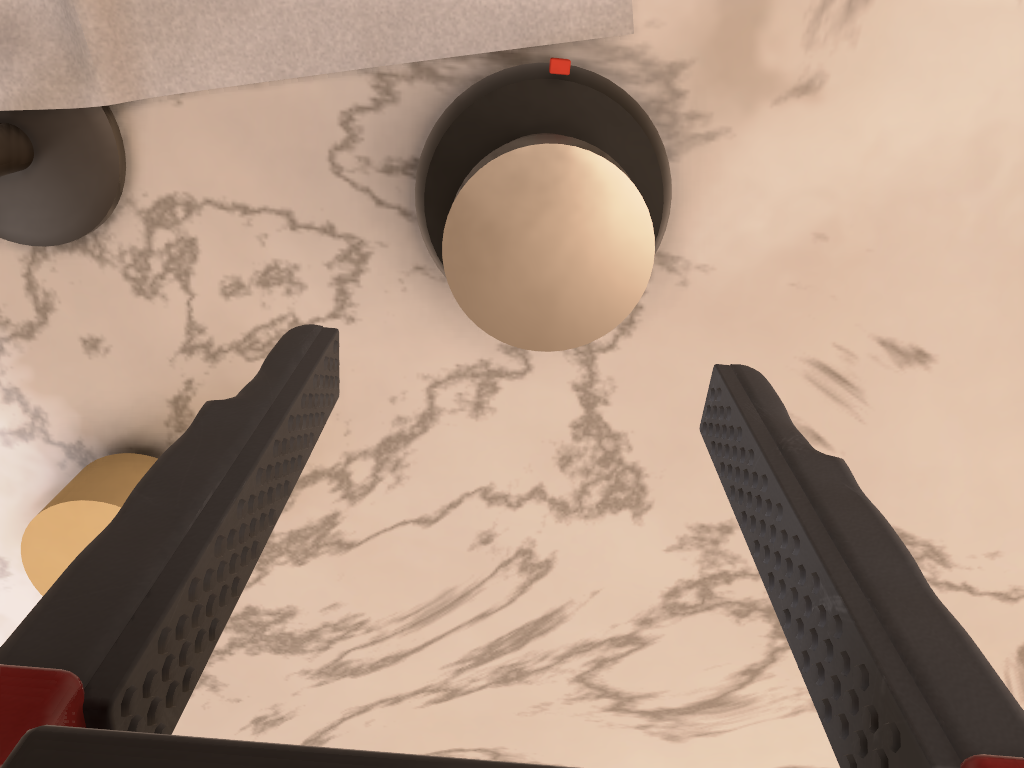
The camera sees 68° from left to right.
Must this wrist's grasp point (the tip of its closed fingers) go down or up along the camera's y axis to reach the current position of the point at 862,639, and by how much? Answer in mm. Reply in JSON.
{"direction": "down", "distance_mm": 32}

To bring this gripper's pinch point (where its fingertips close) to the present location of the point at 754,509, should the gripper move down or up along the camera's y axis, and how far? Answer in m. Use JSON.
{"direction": "down", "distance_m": 0.023}

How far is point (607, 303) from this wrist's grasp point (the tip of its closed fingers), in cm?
17.8

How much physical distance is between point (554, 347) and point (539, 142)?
9.0 centimetres

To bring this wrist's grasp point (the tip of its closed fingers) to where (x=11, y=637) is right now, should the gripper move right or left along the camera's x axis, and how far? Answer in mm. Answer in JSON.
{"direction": "left", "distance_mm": 55}

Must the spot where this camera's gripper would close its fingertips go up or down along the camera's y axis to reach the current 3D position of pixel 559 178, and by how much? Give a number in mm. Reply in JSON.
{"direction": "up", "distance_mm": 84}

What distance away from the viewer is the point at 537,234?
0.326 metres

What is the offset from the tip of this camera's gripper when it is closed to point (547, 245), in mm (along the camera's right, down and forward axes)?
(13, -59, 159)

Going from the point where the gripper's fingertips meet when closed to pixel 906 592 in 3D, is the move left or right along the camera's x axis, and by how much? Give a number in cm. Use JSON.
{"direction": "right", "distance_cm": 4.9}

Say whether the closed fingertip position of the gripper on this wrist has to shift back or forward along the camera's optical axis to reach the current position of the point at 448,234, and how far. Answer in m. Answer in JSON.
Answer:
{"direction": "forward", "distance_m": 0.158}

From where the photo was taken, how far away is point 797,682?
1.990ft

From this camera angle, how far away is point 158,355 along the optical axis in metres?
0.493

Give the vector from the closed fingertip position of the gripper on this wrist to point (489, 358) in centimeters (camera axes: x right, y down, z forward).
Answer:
(-1.7, -1.6, 32.2)

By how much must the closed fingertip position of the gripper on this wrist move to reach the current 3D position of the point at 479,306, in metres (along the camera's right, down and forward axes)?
(-0.017, -0.034, 0.172)

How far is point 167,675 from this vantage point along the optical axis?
3.37 inches

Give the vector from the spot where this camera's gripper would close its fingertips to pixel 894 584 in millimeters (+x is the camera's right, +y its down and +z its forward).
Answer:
(48, 28, -67)

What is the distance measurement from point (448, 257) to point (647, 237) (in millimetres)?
86

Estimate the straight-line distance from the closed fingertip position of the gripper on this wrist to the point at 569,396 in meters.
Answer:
0.335

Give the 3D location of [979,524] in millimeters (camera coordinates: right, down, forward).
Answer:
(332, 100, 539)

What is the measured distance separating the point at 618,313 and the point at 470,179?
3.45 inches
